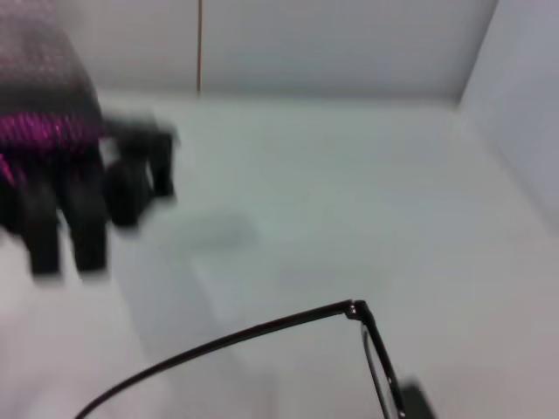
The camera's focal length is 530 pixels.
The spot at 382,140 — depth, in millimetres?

658 millimetres

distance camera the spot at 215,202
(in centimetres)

52.7 centimetres

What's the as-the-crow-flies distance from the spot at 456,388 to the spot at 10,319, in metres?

0.347 metres

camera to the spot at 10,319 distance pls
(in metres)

0.398 metres

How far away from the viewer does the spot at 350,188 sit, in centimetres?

57.7 centimetres

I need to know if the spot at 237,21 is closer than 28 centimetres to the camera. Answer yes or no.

no

